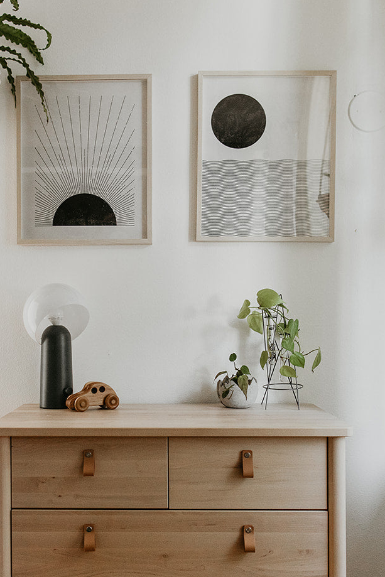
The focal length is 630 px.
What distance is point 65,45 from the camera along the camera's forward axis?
206 cm

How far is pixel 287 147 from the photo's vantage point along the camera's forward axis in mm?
2073

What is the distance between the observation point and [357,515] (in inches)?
80.1

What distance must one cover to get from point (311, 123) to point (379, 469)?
113 cm

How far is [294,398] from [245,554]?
617 mm

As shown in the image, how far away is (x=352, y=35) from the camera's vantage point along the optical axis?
6.91 feet

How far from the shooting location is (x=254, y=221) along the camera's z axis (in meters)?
2.06

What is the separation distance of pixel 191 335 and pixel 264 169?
0.58 meters

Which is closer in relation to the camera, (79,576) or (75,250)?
(79,576)

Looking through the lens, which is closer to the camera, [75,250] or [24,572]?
[24,572]

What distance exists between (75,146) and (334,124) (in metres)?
0.83

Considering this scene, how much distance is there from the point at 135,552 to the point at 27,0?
1.71m

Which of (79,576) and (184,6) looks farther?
(184,6)

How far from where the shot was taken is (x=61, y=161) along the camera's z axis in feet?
6.71

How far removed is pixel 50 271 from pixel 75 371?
0.34 metres

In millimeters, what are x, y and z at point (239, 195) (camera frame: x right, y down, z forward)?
(147, -293, 2058)

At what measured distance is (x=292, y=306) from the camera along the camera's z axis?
6.76 feet

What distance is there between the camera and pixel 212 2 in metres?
2.09

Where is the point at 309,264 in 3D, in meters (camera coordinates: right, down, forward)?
(0.37, -0.07, 2.07)

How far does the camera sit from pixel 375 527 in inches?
80.2

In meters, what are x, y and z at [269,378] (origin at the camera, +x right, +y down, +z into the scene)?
(0.24, 0.28, 1.99)
